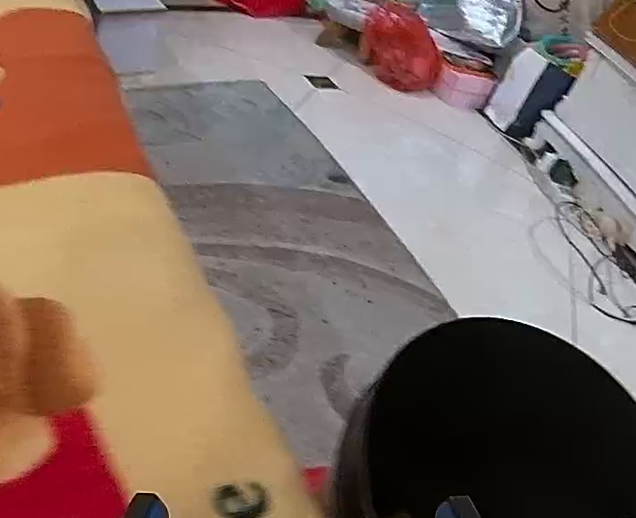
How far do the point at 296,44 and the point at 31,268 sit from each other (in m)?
1.753

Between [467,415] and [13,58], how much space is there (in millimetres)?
390

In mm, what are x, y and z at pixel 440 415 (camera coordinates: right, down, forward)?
(74, 92, 317)

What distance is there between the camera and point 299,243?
3.402ft

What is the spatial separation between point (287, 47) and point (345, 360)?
1252 mm

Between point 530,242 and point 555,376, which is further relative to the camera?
point 530,242

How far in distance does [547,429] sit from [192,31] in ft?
5.555

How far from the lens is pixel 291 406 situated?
0.777m

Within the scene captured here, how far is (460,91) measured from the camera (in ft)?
5.837

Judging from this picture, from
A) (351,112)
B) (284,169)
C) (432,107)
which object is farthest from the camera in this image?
(432,107)

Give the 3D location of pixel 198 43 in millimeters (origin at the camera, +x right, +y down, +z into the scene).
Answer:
(-355, -681, 1609)

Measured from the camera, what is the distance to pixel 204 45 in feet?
5.260

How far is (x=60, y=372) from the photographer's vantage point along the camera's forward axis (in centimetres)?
18.2

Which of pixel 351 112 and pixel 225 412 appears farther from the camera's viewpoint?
pixel 351 112

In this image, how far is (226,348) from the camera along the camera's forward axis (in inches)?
8.49

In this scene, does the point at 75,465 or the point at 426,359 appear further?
the point at 426,359

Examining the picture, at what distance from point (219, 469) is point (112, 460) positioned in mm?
36

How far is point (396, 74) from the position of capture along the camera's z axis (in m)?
1.734

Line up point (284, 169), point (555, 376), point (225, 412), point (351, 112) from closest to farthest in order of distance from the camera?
point (225, 412)
point (555, 376)
point (284, 169)
point (351, 112)

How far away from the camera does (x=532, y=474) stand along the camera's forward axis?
32.0 centimetres

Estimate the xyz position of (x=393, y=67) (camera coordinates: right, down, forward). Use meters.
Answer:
(0.242, -0.632, 1.732)

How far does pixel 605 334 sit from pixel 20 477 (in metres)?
1.275

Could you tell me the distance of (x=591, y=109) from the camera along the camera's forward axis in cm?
150.7
